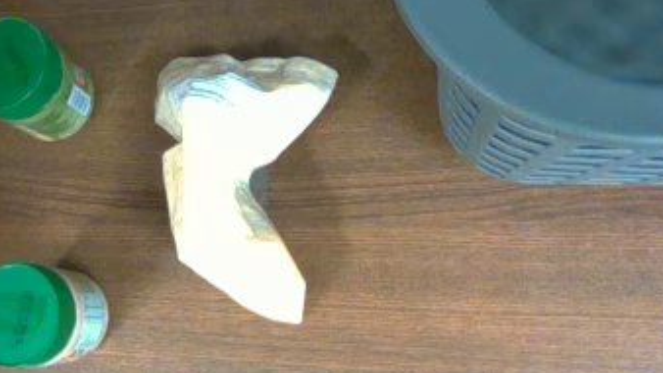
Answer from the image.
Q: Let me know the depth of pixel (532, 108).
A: 7.7 in
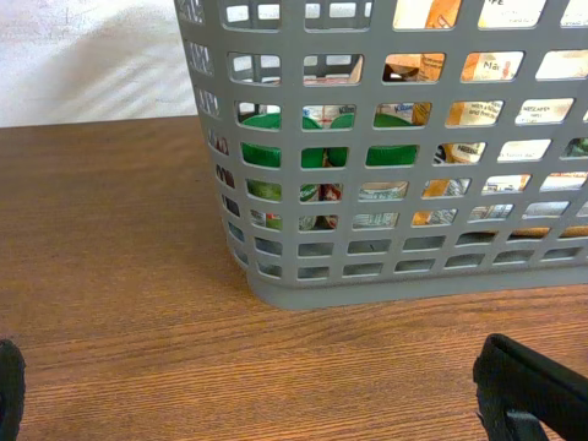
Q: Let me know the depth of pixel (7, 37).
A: 19.1 in
